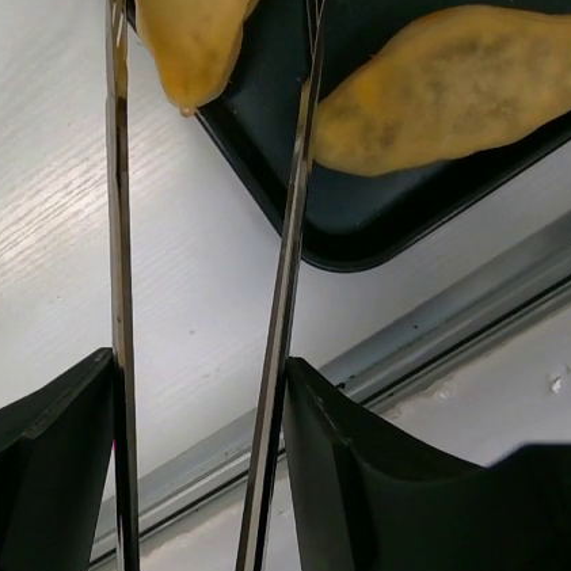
### Should the end effector go left or right so it's aligned with the oval flat bread at (464, 88)?
right

### Does the TCP fall short of the oval flat bread at (464, 88) after 5.9 cm along its heading? (Y/N)
Y

### After a 20 cm push forward along its pointing axis, is the end effector still shy of the triangular yellow bread at (186, 21)? (Y/N)
N

